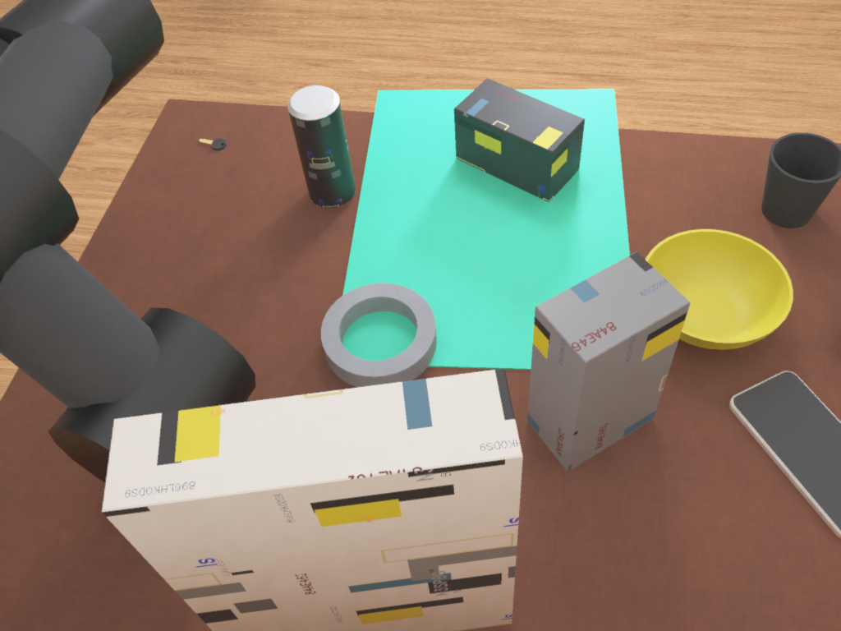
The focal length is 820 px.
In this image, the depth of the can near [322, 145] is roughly 84.6 centimetres.
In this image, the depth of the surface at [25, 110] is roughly 60.9 centimetres.
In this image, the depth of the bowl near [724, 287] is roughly 81.5 centimetres.
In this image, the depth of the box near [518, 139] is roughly 86.5 centimetres.
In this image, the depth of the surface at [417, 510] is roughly 45.2 centimetres.
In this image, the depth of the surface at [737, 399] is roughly 73.5 centimetres.
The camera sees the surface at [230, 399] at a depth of 64.2 centimetres.
